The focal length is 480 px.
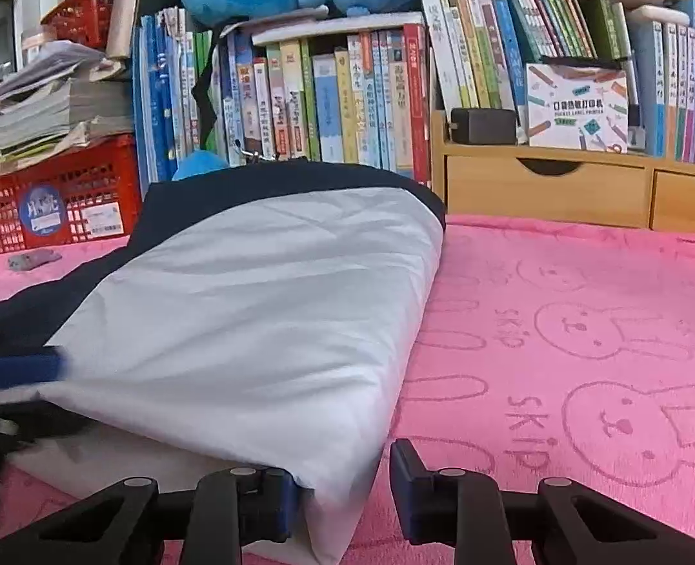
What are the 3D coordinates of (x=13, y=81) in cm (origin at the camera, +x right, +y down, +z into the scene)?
(-44.3, -28.5, 49.5)

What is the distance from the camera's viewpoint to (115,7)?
48.7cm

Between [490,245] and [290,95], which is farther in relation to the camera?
[290,95]

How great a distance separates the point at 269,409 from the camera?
0.132 meters

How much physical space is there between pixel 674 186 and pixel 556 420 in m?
0.402

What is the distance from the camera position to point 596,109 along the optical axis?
452 mm

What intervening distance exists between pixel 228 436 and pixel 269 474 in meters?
0.029

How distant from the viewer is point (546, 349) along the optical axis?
10.34 inches

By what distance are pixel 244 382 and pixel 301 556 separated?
5.7 centimetres

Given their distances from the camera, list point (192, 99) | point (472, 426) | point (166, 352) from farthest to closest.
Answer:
1. point (192, 99)
2. point (472, 426)
3. point (166, 352)

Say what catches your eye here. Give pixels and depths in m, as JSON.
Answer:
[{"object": "pink blanket", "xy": [630, 345], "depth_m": 0.258}, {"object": "red crate", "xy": [56, 203], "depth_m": 0.590}, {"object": "garment", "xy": [250, 312], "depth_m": 0.191}]

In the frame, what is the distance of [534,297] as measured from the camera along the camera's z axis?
332mm

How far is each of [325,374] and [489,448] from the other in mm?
89

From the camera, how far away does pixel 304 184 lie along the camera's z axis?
13.35 inches

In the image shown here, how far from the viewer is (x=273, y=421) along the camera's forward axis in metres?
0.128

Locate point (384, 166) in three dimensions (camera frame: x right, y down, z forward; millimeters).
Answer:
(43, -138, 563)

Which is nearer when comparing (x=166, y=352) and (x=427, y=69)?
(x=166, y=352)

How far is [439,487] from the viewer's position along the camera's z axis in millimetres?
93
